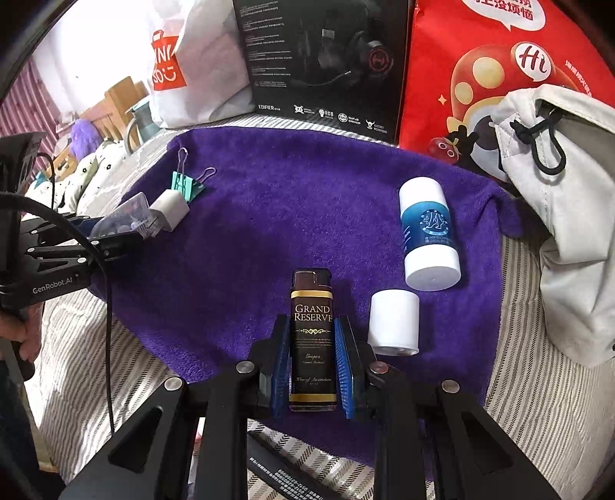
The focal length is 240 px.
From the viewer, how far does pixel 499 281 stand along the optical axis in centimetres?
11.0

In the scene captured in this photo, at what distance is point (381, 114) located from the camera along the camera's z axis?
0.698 feet

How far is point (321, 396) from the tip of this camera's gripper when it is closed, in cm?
4.0

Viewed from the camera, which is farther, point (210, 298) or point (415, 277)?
point (210, 298)

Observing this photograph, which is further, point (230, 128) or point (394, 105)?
point (230, 128)

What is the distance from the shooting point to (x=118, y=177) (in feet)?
0.94

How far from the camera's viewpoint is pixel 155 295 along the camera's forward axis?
160 millimetres

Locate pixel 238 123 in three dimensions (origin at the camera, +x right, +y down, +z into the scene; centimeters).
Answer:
(-11.0, -20.5, 29.6)

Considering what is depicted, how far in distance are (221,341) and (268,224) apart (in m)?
0.10

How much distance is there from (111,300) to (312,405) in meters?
0.16

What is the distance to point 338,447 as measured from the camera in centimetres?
10.2

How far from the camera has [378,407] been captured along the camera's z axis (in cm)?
6.3

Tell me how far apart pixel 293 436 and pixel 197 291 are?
0.391 ft

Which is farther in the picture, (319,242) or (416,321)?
(319,242)

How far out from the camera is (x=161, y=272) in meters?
0.17

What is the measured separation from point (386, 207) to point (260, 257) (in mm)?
107

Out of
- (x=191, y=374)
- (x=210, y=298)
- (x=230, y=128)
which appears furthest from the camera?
(x=230, y=128)

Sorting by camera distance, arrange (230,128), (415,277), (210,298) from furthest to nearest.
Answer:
(230,128) → (210,298) → (415,277)

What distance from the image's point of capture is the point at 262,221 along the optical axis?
0.609 ft

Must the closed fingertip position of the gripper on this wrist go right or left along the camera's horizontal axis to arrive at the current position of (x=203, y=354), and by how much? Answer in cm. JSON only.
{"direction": "left", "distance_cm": 6.5}

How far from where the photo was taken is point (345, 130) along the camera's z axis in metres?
0.26

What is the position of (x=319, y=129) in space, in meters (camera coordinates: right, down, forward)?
(0.009, -0.164, 0.262)

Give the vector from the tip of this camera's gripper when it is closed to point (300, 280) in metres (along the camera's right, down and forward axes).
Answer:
(-0.008, -0.026, 0.000)

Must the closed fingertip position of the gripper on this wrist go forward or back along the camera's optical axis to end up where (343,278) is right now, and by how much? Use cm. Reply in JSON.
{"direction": "forward", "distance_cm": 2.6}

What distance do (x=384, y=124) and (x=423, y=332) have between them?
216 millimetres

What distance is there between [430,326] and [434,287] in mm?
25

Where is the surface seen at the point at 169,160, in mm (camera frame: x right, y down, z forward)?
(-164, -116, 217)
